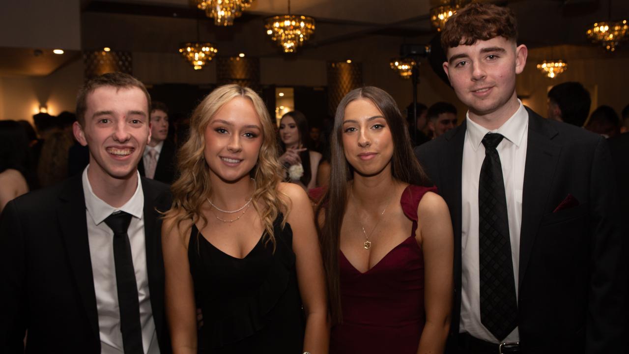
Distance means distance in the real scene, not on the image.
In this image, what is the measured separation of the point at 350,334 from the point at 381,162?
0.68m

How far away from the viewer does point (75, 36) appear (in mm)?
7375

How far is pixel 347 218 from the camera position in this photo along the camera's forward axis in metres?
2.12

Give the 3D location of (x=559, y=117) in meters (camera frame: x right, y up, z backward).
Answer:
(1.79, 0.43, -3.79)

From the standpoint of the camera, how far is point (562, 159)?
179 centimetres

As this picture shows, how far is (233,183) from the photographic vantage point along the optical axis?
2.09 meters

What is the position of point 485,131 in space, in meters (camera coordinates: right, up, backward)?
(0.64, 0.17, -1.94)

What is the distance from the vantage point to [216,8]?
5742 mm

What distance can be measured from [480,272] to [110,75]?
156 cm

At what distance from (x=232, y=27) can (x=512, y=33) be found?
33.6 ft

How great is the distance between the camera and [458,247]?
75.8 inches

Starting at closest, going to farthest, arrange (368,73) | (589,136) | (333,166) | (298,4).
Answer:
(589,136)
(333,166)
(298,4)
(368,73)

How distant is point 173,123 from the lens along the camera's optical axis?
6809 millimetres

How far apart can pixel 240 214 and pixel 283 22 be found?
198 inches

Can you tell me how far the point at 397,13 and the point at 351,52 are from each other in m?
4.86

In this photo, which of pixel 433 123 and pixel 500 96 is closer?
pixel 500 96

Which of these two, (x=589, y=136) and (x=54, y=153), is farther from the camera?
(x=54, y=153)

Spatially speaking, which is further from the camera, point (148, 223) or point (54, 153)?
point (54, 153)

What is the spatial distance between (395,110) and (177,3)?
21.1 feet

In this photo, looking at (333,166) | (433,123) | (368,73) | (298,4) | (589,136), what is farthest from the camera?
(368,73)

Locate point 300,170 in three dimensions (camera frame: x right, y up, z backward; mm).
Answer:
(-123, 56, -4719)

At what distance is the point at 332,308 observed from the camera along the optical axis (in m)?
2.02

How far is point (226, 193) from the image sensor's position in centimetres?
208
